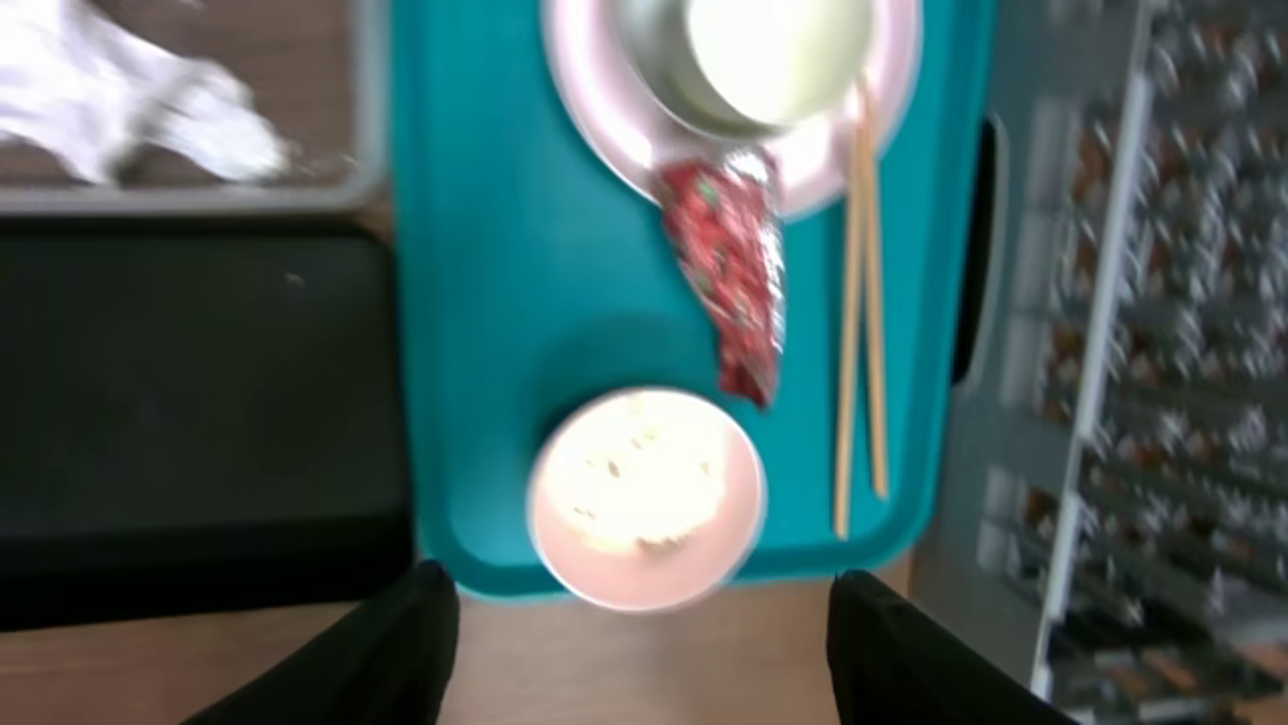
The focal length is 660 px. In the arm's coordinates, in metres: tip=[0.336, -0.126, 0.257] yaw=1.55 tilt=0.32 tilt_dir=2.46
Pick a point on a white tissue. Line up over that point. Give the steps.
White tissue: pixel (101, 97)
Going straight down, the gripper lands at: (546, 327)
Gap right in the picture ~ -0.176 m
Gap up in the picture ~ 0.101 m
Picture right, in the arm's axes = (cos(yaw), sin(yaw)) = (cos(1.55), sin(1.55)) = (0.021, 1.000)
Picture up, in the arm's axes = (-sin(yaw), cos(yaw)) = (-1.000, 0.021)
Move = gap right * picture right + gap up * picture up = -0.176 * (0.021, 1.000) + 0.101 * (-1.000, 0.021) = (-0.105, -0.174) m
Target = tip + move = (0.336, -0.126) + (-0.105, -0.174) = (0.231, -0.300) m
Length of the move = sqrt((-0.105)**2 + (-0.174)**2) = 0.203 m
Lined up before the move (within 0.02 m)? 0.203 >= 0.02, so no
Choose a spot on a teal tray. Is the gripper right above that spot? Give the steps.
Teal tray: pixel (552, 313)
Going straight down, the gripper lands at: (546, 327)
Gap right in the picture ~ 0.003 m
Gap up in the picture ~ 0.008 m
Picture right, in the arm's axes = (cos(yaw), sin(yaw)) = (cos(1.55), sin(1.55)) = (0.021, 1.000)
Picture up, in the arm's axes = (-sin(yaw), cos(yaw)) = (-1.000, 0.021)
Move = gap right * picture right + gap up * picture up = 0.003 * (0.021, 1.000) + 0.008 * (-1.000, 0.021) = (-0.008, 0.003) m
Target = tip + move = (0.336, -0.126) + (-0.008, 0.003) = (0.328, -0.123) m
Length of the move = sqrt((-0.008)**2 + 0.003**2) = 0.009 m
Lined up (within 0.02 m)? 0.009 < 0.02, so yes
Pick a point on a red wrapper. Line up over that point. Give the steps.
Red wrapper: pixel (721, 190)
Going straight down, the gripper lands at: (546, 327)
Gap right in the picture ~ 0.080 m
Gap up in the picture ~ 0.071 m
Picture right, in the arm's axes = (cos(yaw), sin(yaw)) = (cos(1.55), sin(1.55)) = (0.021, 1.000)
Picture up, in the arm's axes = (-sin(yaw), cos(yaw)) = (-1.000, 0.021)
Move = gap right * picture right + gap up * picture up = 0.080 * (0.021, 1.000) + 0.071 * (-1.000, 0.021) = (-0.069, 0.081) m
Target = tip + move = (0.336, -0.126) + (-0.069, 0.081) = (0.267, -0.045) m
Length of the move = sqrt((-0.069)**2 + 0.081**2) = 0.106 m
Lined up before the move (within 0.02 m)? 0.106 >= 0.02, so no
